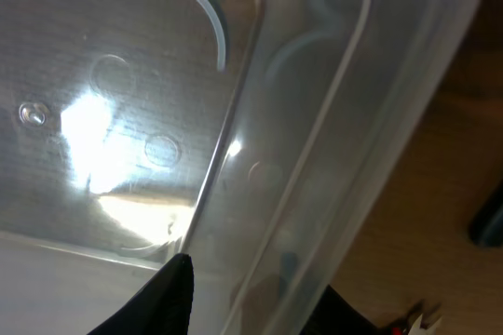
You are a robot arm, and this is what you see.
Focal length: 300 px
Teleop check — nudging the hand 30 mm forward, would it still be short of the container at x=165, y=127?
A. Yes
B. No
A
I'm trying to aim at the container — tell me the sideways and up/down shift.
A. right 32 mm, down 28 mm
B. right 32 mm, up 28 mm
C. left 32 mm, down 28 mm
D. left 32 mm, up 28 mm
D
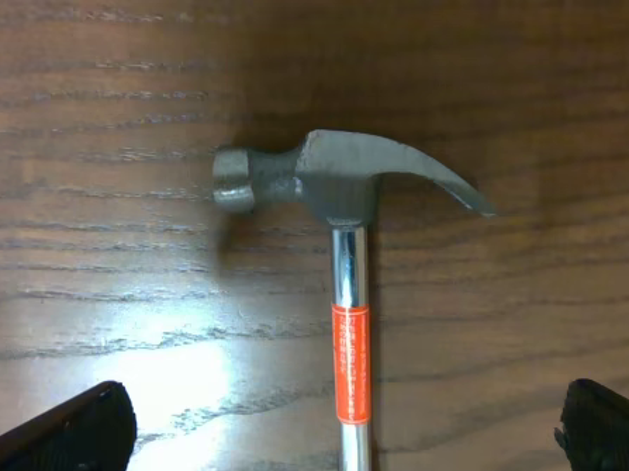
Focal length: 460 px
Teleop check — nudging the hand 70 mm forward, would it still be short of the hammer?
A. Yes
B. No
B
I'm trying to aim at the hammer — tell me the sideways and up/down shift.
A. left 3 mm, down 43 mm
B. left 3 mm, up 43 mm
B
